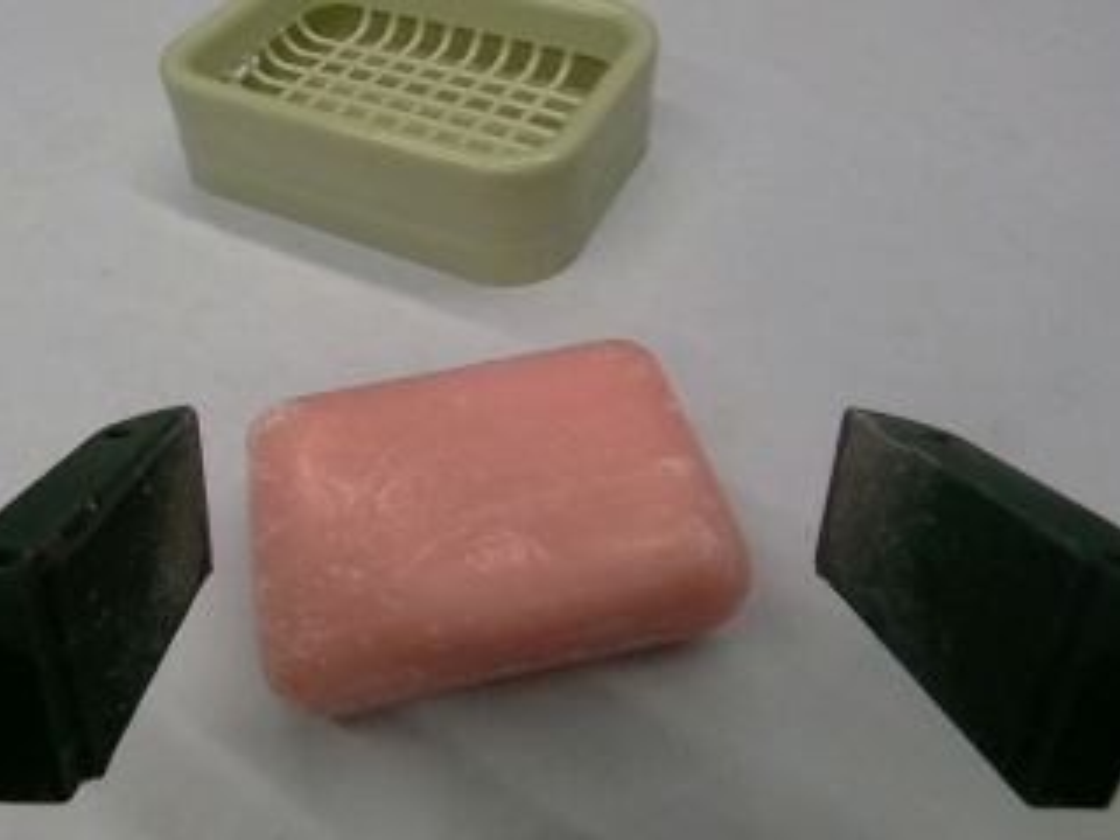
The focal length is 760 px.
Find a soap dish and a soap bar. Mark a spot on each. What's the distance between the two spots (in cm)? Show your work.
Soap dish: pixel (351, 96), depth: about 21.6 cm
Soap bar: pixel (495, 533), depth: about 11.8 cm
Difference in the image plane: about 11.5 cm
Depth difference = 21.6 - 11.8 = 9.8 cm
Distance = sqrt(difference in the image plane^2 + depth difference^2) = sqrt(11.5^2 + 9.8^2) = 15.1 cm
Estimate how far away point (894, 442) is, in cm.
8.5
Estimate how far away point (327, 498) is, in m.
0.123
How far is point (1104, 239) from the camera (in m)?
0.188
